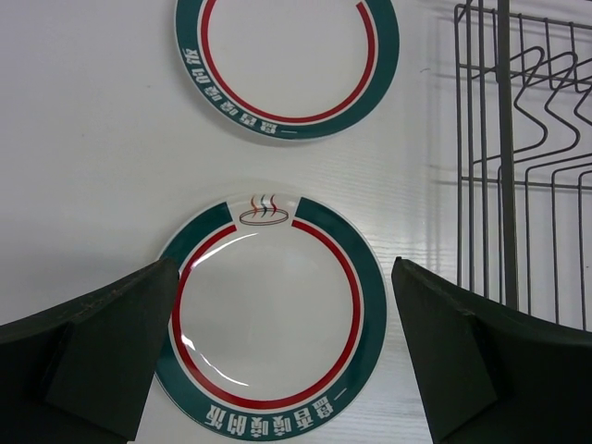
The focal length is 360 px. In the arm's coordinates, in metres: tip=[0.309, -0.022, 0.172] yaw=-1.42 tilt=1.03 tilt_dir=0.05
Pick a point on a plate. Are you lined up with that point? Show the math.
Plate: pixel (290, 68)
Spot straight below the gripper: (257, 272)
Error right in the picture ≈ 0.028 m
Error up in the picture ≈ 0.182 m
Picture right, in the arm's axes = (cos(yaw), sin(yaw)) = (cos(-1.42), sin(-1.42)) = (0.150, -0.989)
Picture up, in the arm's axes = (-sin(yaw), cos(yaw)) = (0.989, 0.150)
Move = error right · picture right + error up · picture up = 0.028 · (0.150, -0.989) + 0.182 · (0.989, 0.150) = (0.184, 0.000) m
New position = tip + move = (0.309, -0.022) + (0.184, 0.000) = (0.493, -0.022) m
Distance to move = √(0.184² + 0.000²) = 0.184 m
Lined up (within 0.02 m)? 0.184 ≥ 0.02, so no
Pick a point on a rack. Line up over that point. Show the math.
Rack: pixel (524, 76)
Spot straight below the gripper: (257, 272)
Error right in the picture ≈ 0.271 m
Error up in the picture ≈ 0.199 m
Picture right, in the arm's axes = (cos(yaw), sin(yaw)) = (cos(-1.42), sin(-1.42)) = (0.150, -0.989)
Picture up, in the arm's axes = (-sin(yaw), cos(yaw)) = (0.989, 0.150)
Move = error right · picture right + error up · picture up = 0.271 · (0.150, -0.989) + 0.199 · (0.989, 0.150) = (0.237, -0.238) m
New position = tip + move = (0.309, -0.022) + (0.237, -0.238) = (0.546, -0.260) m
Distance to move = √(0.237² + (-0.238)²) = 0.336 m
Already lined up (within 0.02 m)? 0.336 ≥ 0.02, so no
